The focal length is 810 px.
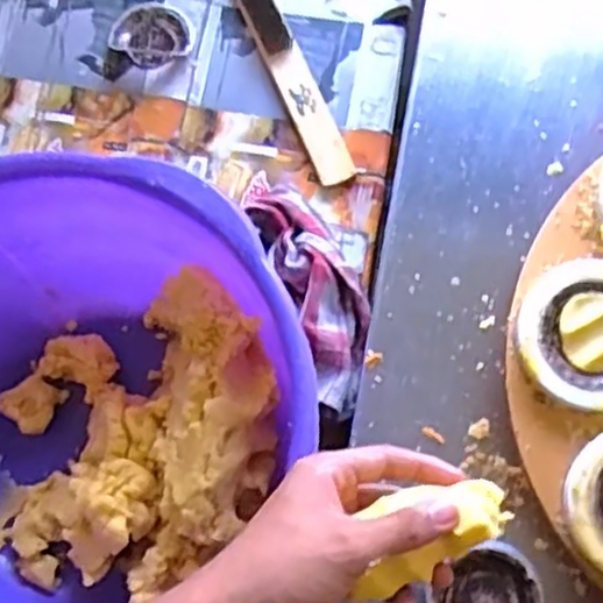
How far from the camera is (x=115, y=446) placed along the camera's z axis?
603 millimetres

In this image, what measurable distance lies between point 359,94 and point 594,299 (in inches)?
11.76

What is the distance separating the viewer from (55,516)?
2.029 feet

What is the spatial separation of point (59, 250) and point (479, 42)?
1.206ft

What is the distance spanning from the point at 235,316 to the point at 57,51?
0.329m

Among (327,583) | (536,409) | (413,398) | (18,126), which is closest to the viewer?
(327,583)

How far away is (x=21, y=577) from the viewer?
2.048ft

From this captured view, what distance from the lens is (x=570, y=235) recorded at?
0.560 m

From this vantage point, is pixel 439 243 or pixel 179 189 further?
pixel 439 243

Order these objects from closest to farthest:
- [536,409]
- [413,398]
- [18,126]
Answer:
[536,409] → [413,398] → [18,126]

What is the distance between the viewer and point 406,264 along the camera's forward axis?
615mm

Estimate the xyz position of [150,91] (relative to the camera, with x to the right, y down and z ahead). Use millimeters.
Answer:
(-130, -182, 731)

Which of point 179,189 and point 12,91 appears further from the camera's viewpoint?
point 12,91

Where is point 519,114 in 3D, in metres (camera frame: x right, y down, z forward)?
(0.172, -0.147, 0.638)

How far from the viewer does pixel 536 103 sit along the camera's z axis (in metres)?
0.639

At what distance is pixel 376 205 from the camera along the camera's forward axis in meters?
0.695

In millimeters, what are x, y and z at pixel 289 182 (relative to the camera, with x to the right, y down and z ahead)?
(-10, -102, 706)

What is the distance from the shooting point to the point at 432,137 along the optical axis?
2.089 ft

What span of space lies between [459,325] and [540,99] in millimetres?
194

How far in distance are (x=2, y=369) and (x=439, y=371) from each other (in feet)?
1.143

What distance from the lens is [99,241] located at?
62.8cm

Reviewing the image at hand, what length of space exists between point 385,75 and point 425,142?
0.386ft

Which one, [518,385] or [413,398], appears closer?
[518,385]
